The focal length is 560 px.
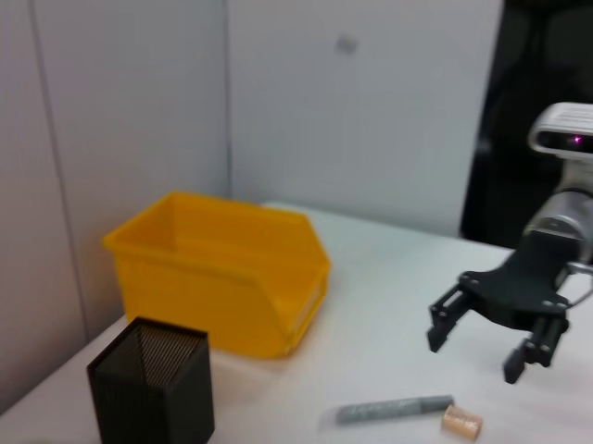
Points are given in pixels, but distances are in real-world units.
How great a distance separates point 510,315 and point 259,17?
1.966ft

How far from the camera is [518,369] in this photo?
0.41m

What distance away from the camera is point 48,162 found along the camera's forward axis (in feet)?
1.87

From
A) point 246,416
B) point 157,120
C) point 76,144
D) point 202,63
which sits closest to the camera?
point 246,416

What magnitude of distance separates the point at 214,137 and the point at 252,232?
0.28m

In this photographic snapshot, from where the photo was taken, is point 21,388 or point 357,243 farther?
point 357,243

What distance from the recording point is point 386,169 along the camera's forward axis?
881 mm

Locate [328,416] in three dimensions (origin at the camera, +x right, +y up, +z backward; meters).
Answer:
(0.036, -0.183, -0.539)

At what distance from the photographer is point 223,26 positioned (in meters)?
0.87

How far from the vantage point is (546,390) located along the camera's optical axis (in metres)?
0.57

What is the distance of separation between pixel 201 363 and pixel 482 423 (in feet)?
0.88

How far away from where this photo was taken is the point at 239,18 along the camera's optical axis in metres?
0.85

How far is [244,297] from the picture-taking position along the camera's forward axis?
0.56 metres

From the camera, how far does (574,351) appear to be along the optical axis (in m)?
0.62

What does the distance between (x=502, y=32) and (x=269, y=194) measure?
1.11 meters

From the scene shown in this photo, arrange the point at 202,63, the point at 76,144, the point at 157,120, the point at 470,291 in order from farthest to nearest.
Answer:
the point at 202,63
the point at 157,120
the point at 76,144
the point at 470,291

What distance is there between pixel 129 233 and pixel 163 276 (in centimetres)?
7.1

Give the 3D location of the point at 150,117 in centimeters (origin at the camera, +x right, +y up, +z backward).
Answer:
(-17.8, 13.7, -72.3)

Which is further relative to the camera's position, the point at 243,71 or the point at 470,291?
the point at 243,71

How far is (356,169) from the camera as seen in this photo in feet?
2.95

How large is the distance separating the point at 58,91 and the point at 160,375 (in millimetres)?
297

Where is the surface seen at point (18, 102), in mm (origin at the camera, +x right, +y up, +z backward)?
(-249, 113, -525)

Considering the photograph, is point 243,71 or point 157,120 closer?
point 157,120
